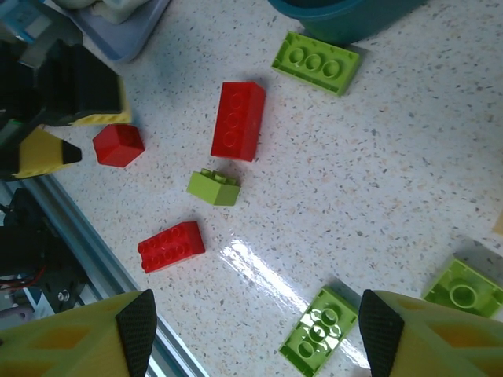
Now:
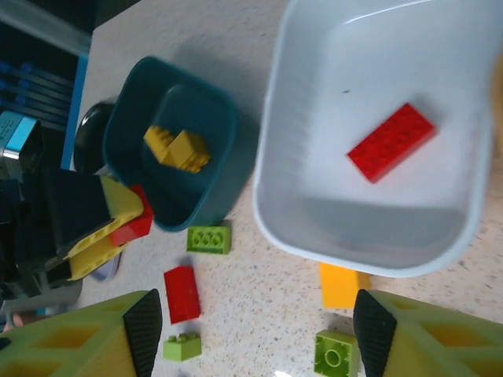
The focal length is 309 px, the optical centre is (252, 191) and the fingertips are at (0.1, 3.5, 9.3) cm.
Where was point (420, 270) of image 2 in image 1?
out of view
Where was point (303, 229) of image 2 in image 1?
out of view
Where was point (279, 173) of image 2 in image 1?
out of view
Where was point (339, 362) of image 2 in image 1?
[475, 302]
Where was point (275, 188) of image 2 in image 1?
out of view
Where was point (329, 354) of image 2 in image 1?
[457, 292]
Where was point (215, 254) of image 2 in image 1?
[318, 89]
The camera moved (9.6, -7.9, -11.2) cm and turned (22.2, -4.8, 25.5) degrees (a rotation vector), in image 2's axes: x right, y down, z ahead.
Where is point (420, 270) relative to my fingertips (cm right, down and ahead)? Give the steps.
Same point in image 1: out of view, so can't triangulate
Depth by eye: about 18.2 cm
Right of the camera = (x - centre x) * depth / focal length = (420 - 252) * 18.2 / 309 = 9.9 cm
Down from the camera = (y - centre y) * depth / focal length = (270 - 191) * 18.2 / 309 = 4.7 cm
Offset = (right, down, depth) - fingertips = (9.9, 4.7, 18.2) - (0.1, 3.5, 9.3) = (9.8, 1.2, 8.9) cm
Would closing now pinch that exact spot? no
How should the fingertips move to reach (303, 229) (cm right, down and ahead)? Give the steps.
Same point in image 1: out of view, so can't triangulate
Depth by eye: about 29.3 cm
Right of the camera = (x - centre x) * depth / focal length = (303 - 252) * 29.3 / 309 = 4.8 cm
Down from the camera = (y - centre y) * depth / focal length = (229 - 191) * 29.3 / 309 = 3.6 cm
Offset = (right, down, depth) - fingertips = (4.8, 3.6, 29.3) - (0.1, 3.5, 9.3) = (4.7, 0.1, 20.0) cm
Would closing now pinch that exact spot? no
